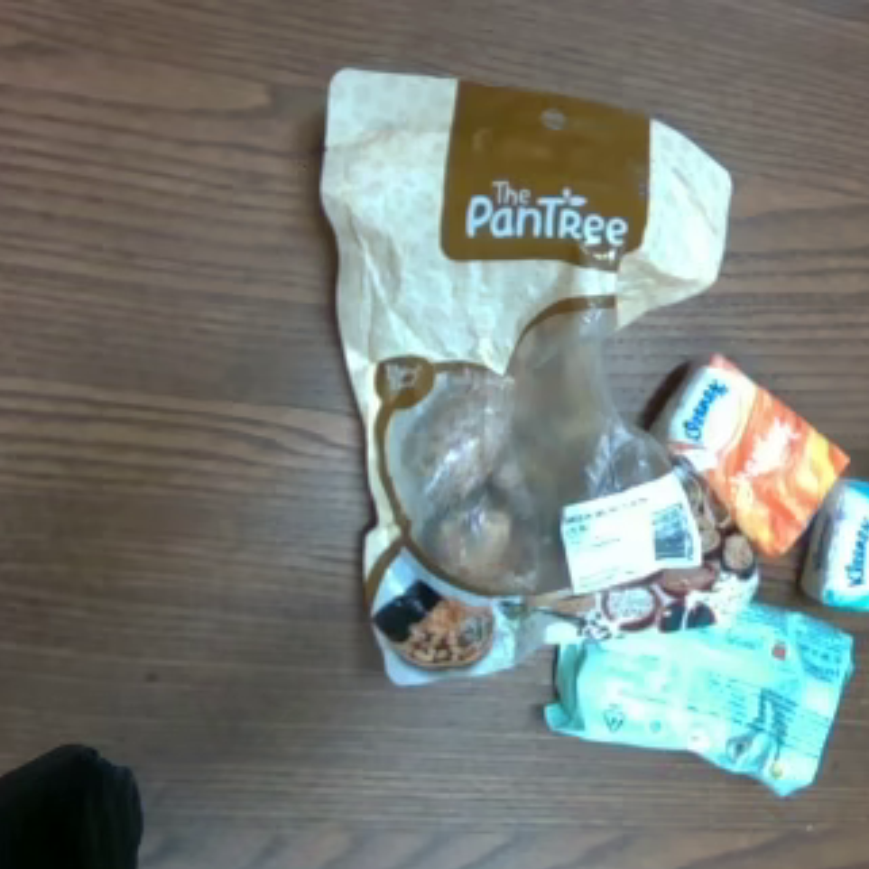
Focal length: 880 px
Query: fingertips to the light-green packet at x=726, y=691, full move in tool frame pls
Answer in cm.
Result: 7.4 centimetres to the right, 15.1 centimetres down, 20.4 centimetres forward
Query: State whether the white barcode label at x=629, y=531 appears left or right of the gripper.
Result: right
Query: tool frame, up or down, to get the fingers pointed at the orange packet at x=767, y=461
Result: down
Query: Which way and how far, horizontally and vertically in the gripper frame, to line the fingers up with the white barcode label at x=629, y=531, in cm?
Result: 3.2 centimetres to the right, 7.7 centimetres down
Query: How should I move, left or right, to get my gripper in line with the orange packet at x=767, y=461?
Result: right
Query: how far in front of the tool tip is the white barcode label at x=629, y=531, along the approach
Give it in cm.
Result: about 20.0 centimetres
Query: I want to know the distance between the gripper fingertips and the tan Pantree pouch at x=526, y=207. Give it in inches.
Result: about 9.0 inches
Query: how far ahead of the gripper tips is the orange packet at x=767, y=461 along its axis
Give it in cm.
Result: about 24.9 centimetres
